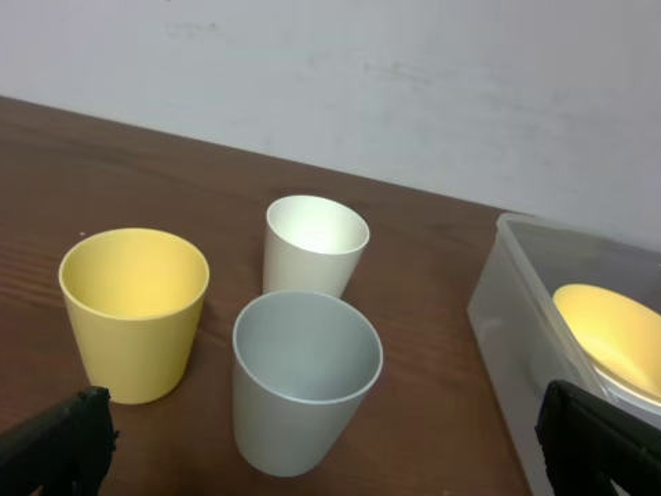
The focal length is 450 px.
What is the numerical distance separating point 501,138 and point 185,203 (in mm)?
396

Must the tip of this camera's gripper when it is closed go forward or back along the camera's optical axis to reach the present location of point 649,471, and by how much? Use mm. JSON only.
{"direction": "back", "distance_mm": 35}

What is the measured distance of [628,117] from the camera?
554mm

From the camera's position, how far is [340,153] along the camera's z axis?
588mm

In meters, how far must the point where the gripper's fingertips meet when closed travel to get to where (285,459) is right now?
0.160

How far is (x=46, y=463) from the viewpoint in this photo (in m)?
0.073

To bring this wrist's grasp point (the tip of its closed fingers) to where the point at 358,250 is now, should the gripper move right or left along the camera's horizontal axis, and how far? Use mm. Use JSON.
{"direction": "right", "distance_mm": 22}

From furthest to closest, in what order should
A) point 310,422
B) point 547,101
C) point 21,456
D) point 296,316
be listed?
point 547,101, point 296,316, point 310,422, point 21,456

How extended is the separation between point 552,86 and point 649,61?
10.5 cm

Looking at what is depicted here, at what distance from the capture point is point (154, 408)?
262 millimetres

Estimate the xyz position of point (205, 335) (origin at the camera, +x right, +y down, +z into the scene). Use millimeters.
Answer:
(-90, 63, 318)

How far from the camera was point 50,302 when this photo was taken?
1.013 ft

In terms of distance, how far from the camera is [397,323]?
1.250 ft

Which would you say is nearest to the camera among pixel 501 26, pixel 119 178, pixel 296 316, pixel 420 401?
pixel 296 316

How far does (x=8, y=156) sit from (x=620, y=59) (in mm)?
678

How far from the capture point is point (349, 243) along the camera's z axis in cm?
33.4

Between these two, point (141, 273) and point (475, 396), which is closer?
point (141, 273)

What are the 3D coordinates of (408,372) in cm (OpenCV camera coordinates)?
(5.8, 9.4, 33.8)

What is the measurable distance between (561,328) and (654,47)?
17.18 inches

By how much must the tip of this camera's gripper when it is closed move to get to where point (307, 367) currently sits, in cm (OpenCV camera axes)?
(-1.1, 4.0, 18.3)

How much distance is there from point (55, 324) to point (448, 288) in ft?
1.100

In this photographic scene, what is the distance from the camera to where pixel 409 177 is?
0.604 meters

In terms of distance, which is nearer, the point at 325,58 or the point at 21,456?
the point at 21,456

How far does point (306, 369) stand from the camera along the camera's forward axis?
27.9 centimetres

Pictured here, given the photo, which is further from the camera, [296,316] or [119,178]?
[119,178]

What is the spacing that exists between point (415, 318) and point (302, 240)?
0.125 m

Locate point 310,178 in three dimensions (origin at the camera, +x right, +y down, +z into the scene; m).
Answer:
(-0.026, -0.088, 0.569)
